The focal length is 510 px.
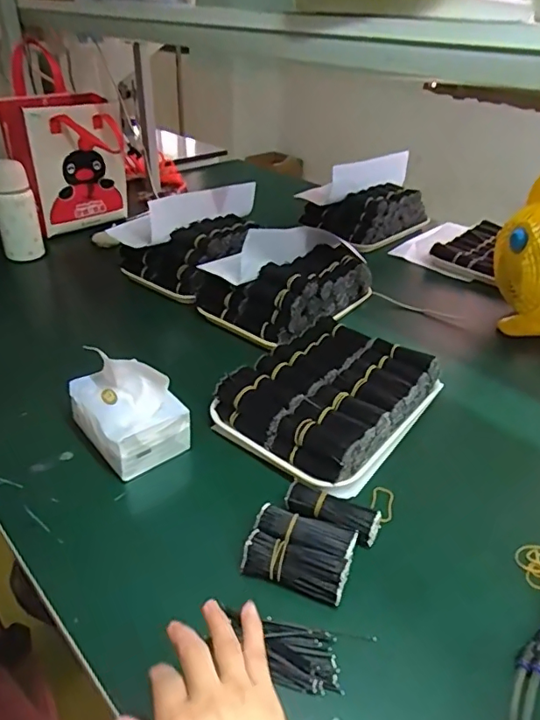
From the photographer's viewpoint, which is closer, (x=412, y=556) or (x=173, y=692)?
(x=173, y=692)

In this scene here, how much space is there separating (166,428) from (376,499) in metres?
0.260

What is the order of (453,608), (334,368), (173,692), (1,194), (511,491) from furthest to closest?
(1,194)
(334,368)
(511,491)
(453,608)
(173,692)

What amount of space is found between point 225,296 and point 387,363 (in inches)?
12.32

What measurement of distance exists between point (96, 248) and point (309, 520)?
895mm

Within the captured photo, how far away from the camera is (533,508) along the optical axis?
60.6cm

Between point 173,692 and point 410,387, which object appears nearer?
point 173,692

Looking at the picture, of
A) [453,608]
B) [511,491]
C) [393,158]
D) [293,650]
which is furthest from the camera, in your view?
[393,158]

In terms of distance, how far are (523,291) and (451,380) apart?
188mm

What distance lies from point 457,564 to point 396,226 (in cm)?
86.9

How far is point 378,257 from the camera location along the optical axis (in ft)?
4.010

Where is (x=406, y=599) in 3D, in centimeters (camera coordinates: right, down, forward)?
(13.4, 23.4, 50.6)

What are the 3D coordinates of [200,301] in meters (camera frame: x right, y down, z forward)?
(-0.123, -0.105, 0.915)

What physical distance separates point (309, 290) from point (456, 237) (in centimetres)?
57.7

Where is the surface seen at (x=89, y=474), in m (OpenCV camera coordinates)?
(-0.212, 0.135, 0.615)

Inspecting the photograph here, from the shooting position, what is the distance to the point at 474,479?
64.5 centimetres

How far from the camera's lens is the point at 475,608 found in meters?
0.505

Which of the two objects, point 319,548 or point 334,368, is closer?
point 319,548

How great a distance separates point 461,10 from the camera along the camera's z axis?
48.1 centimetres

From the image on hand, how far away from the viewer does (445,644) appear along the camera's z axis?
47.8 centimetres

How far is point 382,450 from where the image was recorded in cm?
65.1

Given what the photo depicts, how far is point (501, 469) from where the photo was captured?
26.29 inches

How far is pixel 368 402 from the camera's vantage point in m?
0.682
